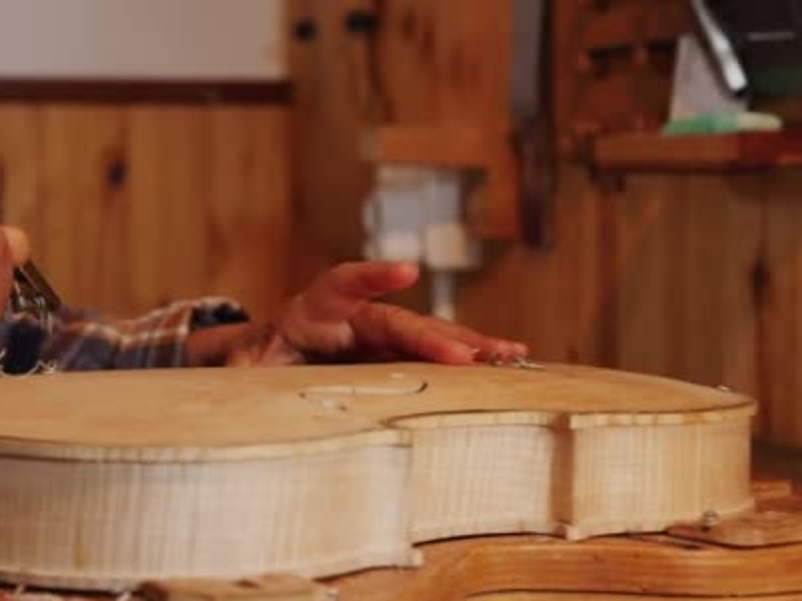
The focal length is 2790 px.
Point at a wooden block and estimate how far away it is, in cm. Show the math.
Pixel: (236, 598)
Endpoints: (142, 596), (326, 596)
Span in pixels = 326 - 142 = 184 px
True span ≈ 6.0 cm
Distance = focal length · true span / span in pixels = 2790 · 6.0 / 184 = 91.0 cm
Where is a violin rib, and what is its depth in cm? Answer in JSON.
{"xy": [282, 468], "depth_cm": 94.2}
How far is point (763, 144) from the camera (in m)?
1.282
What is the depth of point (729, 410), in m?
1.043
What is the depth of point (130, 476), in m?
0.932
